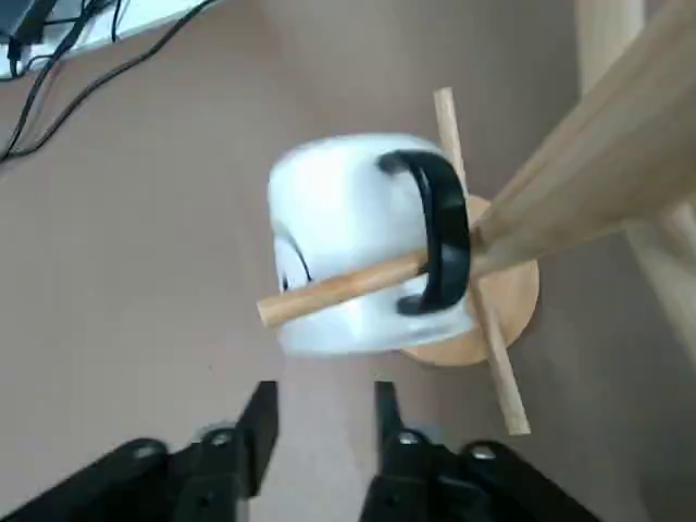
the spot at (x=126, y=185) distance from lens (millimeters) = 411
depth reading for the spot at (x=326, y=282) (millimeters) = 133
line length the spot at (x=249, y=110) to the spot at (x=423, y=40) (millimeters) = 177
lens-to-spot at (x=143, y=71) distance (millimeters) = 422
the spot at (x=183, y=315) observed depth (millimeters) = 392
